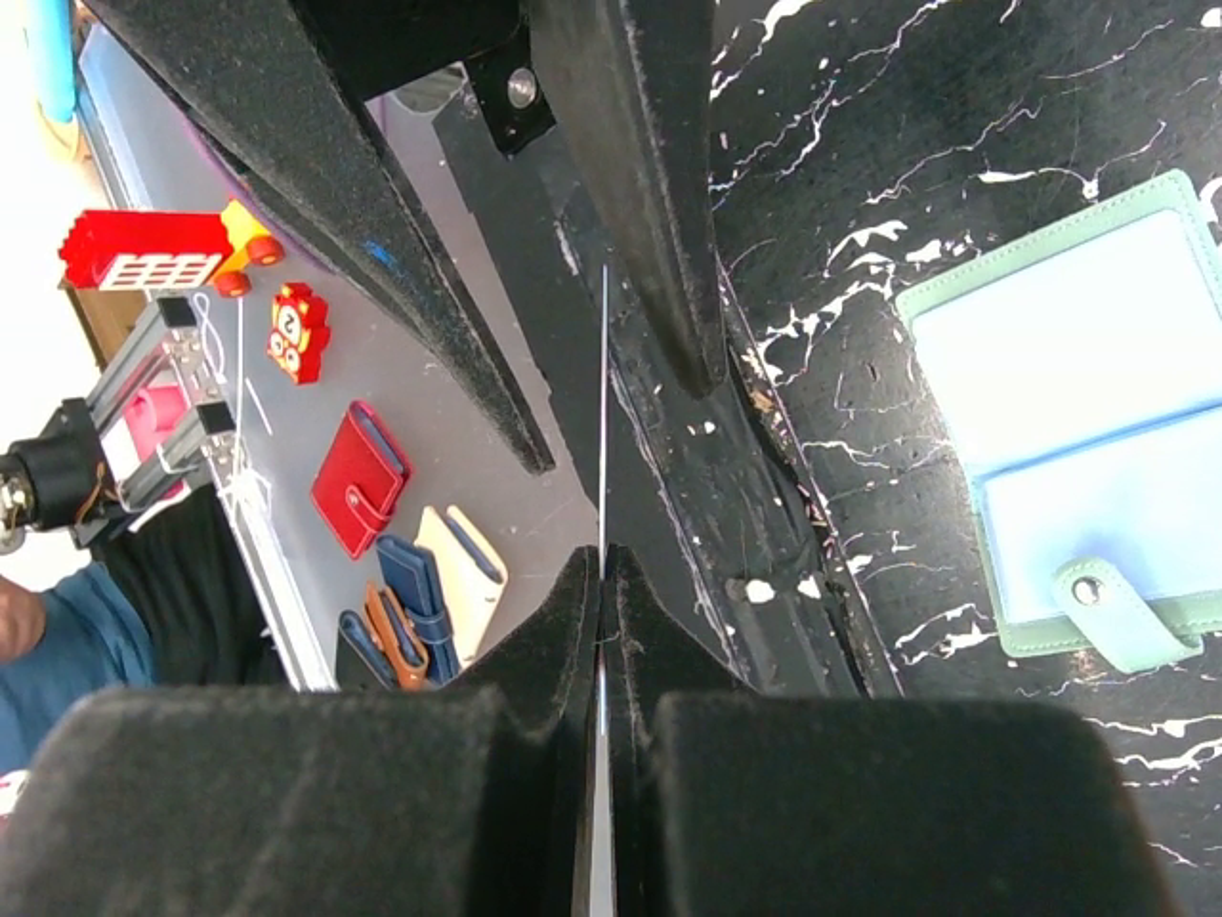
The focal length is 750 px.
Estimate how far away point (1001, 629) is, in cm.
28.9
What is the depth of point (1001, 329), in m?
0.29
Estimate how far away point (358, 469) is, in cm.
56.5
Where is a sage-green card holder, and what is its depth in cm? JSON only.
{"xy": [1072, 344], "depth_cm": 27.8}
